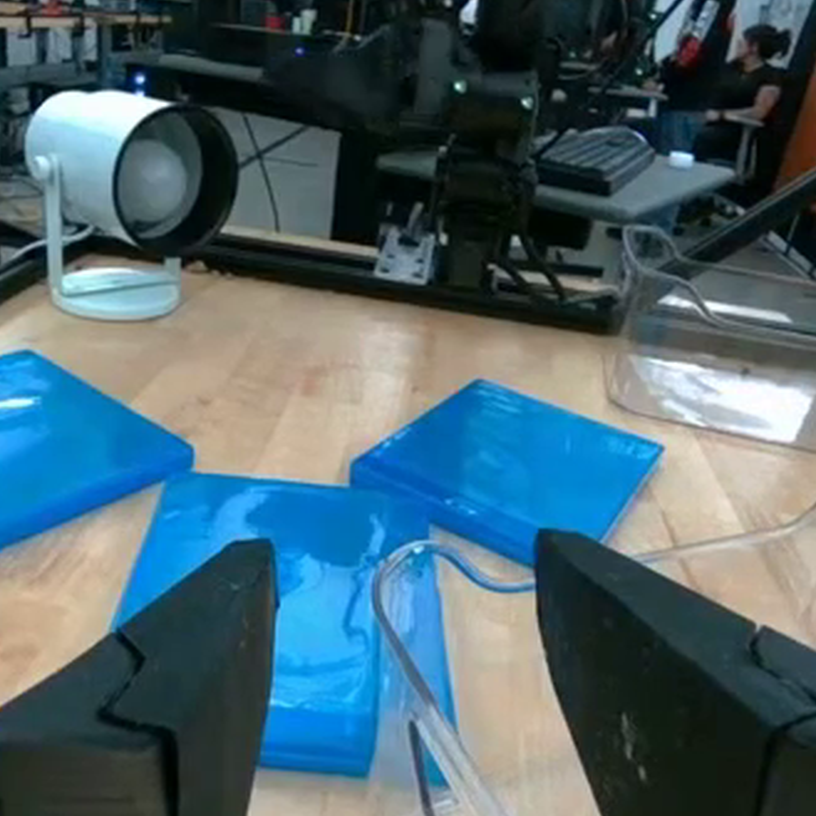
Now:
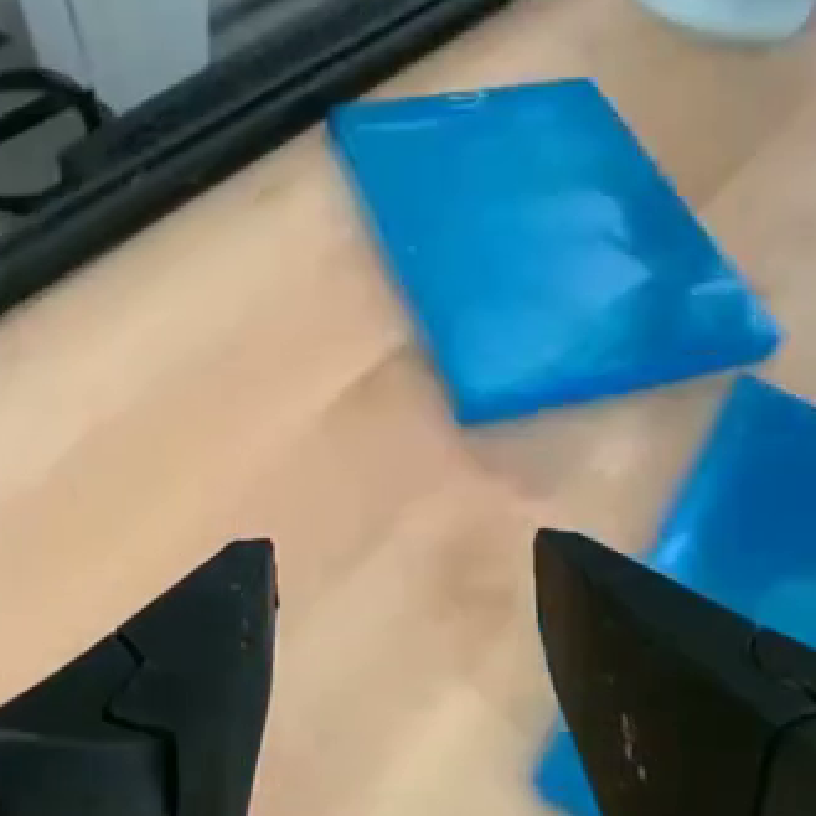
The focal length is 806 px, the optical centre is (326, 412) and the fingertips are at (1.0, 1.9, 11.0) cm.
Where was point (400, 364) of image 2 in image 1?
out of view
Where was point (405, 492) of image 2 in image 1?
out of view
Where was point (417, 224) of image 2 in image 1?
out of view
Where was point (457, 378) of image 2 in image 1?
out of view
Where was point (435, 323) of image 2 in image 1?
out of view
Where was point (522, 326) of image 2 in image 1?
[9, 485]
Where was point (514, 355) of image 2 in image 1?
[6, 502]
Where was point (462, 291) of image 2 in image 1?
out of view
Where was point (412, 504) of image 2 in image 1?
out of view
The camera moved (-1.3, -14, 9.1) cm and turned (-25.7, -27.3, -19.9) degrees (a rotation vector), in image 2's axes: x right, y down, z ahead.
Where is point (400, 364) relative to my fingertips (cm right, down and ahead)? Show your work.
In image 1: out of view, so can't triangulate
Depth ≈ 31.5 cm
Right of the camera = (x - centre x) · depth / focal length = (400 - 326) · 31.5 / 806 = 2.9 cm
Down from the camera = (y - centre y) · depth / focal length = (364 - 412) · 31.5 / 806 = -1.9 cm
Offset = (right, down, depth) - fingertips = (2.9, -1.9, 31.5) - (1.0, 1.9, 11.0) = (1.9, -3.8, 20.5) cm
Between the fingers? no
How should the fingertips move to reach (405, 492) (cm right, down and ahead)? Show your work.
In image 1: out of view, so can't triangulate
Depth ≈ 28.3 cm
Right of the camera = (x - centre x) · depth / focal length = (405 - 326) · 28.3 / 806 = 2.8 cm
Down from the camera = (y - centre y) · depth / focal length = (492 - 412) · 28.3 / 806 = 2.8 cm
Offset = (right, down, depth) - fingertips = (2.8, 2.8, 28.3) - (1.0, 1.9, 11.0) = (1.8, 0.9, 17.3) cm
Between the fingers? no
